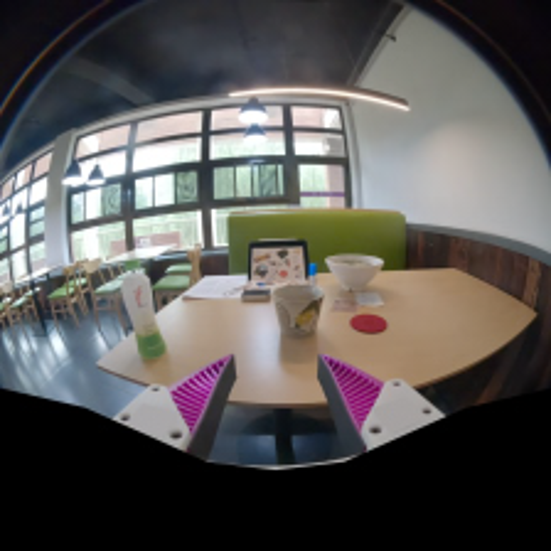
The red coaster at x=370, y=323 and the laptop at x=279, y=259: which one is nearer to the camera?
the red coaster
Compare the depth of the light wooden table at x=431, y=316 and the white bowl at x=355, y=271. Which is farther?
the white bowl
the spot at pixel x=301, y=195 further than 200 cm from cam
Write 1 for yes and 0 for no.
1
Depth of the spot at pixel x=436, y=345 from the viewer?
about 11.9 in
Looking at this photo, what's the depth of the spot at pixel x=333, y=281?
about 30.2 in
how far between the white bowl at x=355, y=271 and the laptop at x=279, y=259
about 13.5 in
